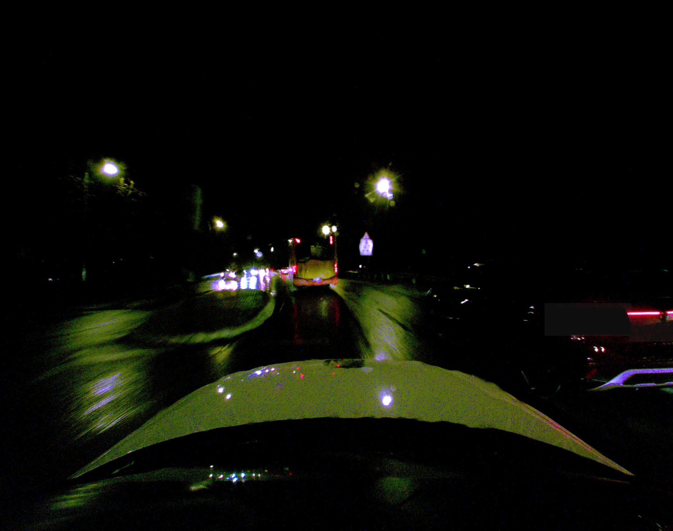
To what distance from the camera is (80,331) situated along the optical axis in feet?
19.9

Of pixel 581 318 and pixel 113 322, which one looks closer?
pixel 581 318

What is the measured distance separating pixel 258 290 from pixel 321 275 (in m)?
3.68

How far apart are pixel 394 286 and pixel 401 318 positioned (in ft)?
28.6

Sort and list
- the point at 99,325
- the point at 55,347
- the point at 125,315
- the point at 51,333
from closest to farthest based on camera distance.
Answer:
the point at 55,347, the point at 51,333, the point at 99,325, the point at 125,315

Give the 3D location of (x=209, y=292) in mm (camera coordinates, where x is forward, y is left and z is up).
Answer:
(6196, 3232, -693)

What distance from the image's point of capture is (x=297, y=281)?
13348mm

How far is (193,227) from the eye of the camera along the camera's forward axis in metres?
27.2

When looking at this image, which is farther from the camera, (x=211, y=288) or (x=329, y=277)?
(x=329, y=277)

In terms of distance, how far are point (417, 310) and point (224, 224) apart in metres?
6.08

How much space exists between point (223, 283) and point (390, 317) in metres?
4.50

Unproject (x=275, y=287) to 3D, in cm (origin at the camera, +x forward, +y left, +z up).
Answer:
(1762, 456, -166)

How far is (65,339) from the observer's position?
5291 mm

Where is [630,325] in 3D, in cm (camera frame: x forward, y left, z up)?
(212, -243, -51)

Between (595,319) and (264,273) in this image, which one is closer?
(595,319)

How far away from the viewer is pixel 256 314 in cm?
700

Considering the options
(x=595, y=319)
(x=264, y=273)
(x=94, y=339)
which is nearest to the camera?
(x=595, y=319)

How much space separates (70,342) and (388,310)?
764 cm

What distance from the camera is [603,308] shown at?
2.22 m

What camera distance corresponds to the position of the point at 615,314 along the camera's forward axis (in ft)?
7.02

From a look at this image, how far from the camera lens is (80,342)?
17.2 ft

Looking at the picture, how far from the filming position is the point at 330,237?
13637mm

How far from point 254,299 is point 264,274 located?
2085 inches
